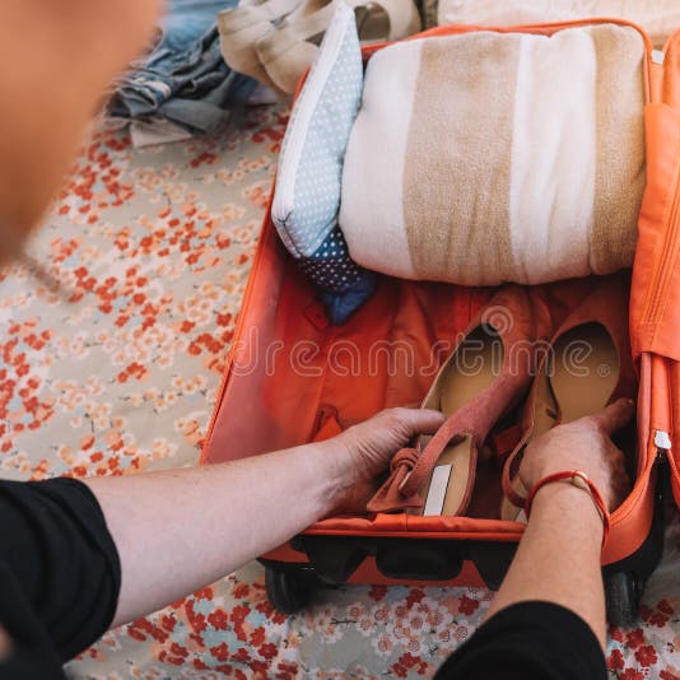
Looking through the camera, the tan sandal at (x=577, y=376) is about 87.2 cm away.
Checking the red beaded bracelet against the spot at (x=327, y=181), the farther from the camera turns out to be the spot at (x=327, y=181).
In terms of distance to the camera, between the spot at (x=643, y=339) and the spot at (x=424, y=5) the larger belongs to the spot at (x=424, y=5).
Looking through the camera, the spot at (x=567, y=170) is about 80.4 cm away.
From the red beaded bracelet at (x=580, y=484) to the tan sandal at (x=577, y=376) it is 19.8 cm.
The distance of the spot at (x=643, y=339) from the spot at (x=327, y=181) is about 30.2 cm.
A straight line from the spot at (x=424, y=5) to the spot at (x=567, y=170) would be 33.8 cm long.
